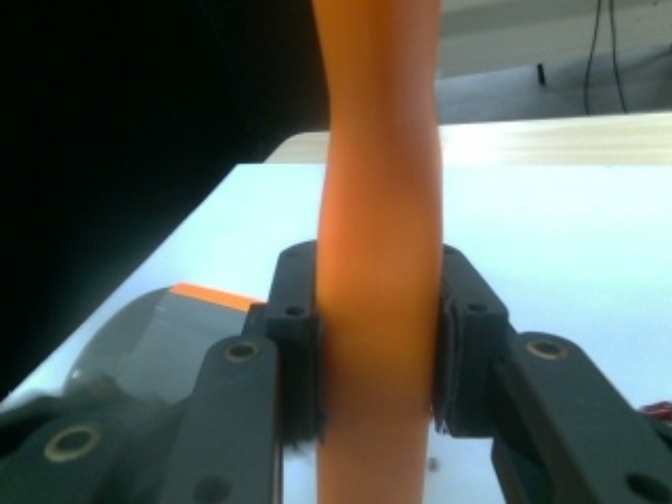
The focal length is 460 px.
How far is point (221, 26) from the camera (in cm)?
109.0
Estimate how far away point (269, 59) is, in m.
1.18
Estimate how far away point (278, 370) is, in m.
0.07
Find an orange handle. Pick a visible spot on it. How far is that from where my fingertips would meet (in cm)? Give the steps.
Where the fingertips would meet: at (360, 277), depth ≈ 11.2 cm
Orange handle: at (379, 255), depth ≈ 7.7 cm
Ahead = object depth − fingertip depth = 7.7 − 11.2 = -3.5 cm
Right of the fingertips ≈ 0.0 cm
Down from the fingertips ≈ -0.6 cm
Straight-line distance = √(ahead² + right² + down²) = √((-3.5)² + 0.0² + (-0.6)²) = 3.6 cm
